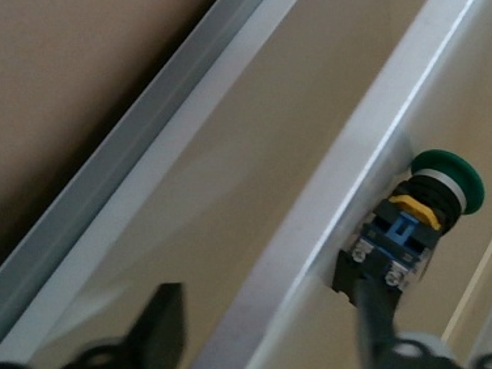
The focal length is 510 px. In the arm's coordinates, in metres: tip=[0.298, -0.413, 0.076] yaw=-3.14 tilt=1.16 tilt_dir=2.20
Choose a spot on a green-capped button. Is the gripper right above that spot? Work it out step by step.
Green-capped button: pixel (433, 198)
Spot straight below the gripper: (160, 223)
Error right in the image ≈ 0.080 m
Error up in the image ≈ -0.024 m, after correcting for the viewing angle (in raw pixels, the point is above the landing spot)
Image right, in the arm's axes = (cos(yaw), sin(yaw)) = (cos(-3.14), sin(-3.14)) = (-1.000, -0.002)
Image up, in the arm's axes = (-sin(yaw), cos(yaw)) = (0.002, -1.000)
Move = error right · image right + error up · image up = 0.080 · (-1.000, -0.002) + (-0.024) · (0.002, -1.000) = (-0.080, 0.024) m
New position = tip + move = (0.298, -0.413) + (-0.080, 0.024) = (0.218, -0.389) m
Length of the move = √((-0.080)² + 0.024²) = 0.084 m
Lined up (within 0.02 m)? 0.084 ≥ 0.02, so no
